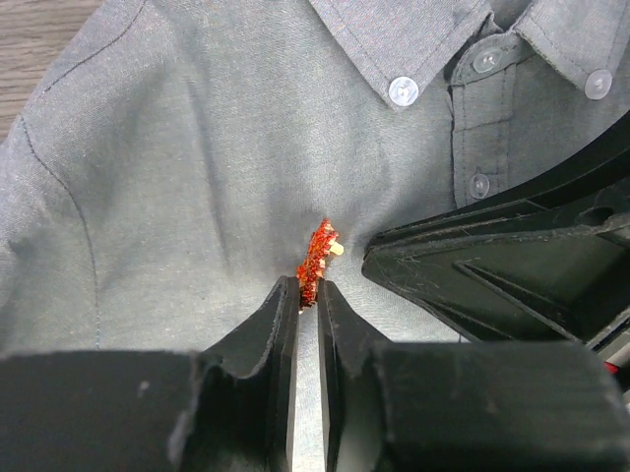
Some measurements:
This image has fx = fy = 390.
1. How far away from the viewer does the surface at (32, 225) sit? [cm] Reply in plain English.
It's roughly 13.4 cm from the lens.
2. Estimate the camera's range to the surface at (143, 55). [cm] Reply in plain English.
Roughly 13.7 cm from the viewpoint.
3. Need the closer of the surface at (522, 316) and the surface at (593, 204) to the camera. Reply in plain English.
The surface at (593, 204) sits closer.
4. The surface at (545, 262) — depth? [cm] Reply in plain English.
Roughly 13.4 cm.
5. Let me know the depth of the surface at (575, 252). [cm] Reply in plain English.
Depth: 12.9 cm.
